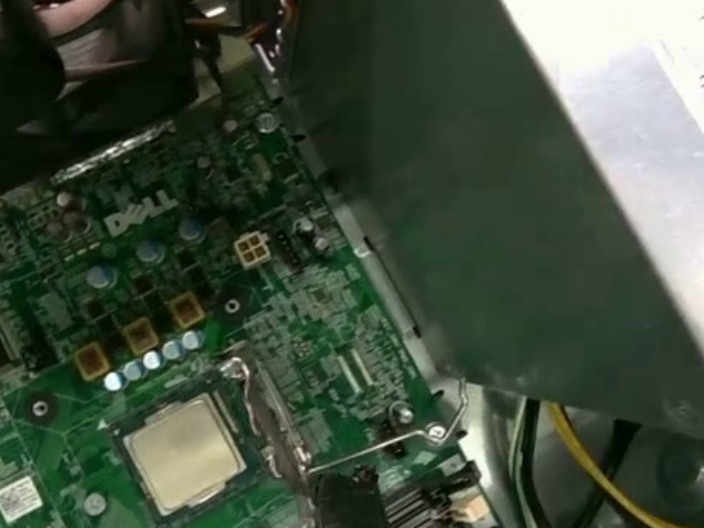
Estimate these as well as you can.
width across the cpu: 0.034 meters
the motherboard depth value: 0.217 meters
